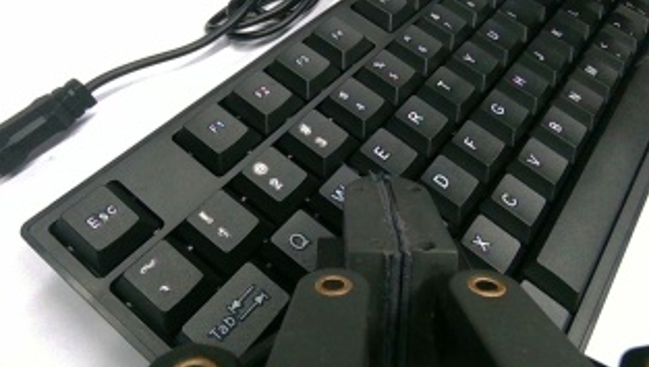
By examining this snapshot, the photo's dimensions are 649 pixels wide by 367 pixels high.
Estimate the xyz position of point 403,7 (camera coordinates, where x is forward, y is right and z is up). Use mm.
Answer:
(168, 30, 66)

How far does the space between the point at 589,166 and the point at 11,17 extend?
0.700 feet

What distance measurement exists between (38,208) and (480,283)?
12.5 cm

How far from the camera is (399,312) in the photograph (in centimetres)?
7.8

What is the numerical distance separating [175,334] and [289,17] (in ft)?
0.42

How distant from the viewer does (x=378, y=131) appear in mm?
137

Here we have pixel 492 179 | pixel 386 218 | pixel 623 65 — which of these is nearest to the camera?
pixel 386 218

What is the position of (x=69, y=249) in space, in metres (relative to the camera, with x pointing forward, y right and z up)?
(0.110, -0.061, -0.016)

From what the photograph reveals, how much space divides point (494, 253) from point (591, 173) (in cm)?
5.1

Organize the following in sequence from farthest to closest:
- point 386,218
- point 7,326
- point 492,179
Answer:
point 492,179 > point 7,326 > point 386,218

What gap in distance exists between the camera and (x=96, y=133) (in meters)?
0.15

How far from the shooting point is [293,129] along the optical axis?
5.20 inches

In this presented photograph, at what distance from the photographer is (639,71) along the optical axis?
6.76 inches

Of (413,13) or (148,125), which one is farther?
(413,13)

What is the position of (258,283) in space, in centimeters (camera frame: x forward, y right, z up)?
(10.8, -1.6, -2.4)

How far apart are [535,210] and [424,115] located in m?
0.04

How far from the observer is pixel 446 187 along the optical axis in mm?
130

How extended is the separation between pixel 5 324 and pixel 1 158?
0.155ft

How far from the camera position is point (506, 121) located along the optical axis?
0.15 meters

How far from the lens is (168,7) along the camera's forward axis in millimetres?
186

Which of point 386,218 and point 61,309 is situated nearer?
point 386,218

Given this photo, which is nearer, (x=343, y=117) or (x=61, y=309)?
(x=61, y=309)

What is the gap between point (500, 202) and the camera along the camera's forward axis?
12.9 centimetres
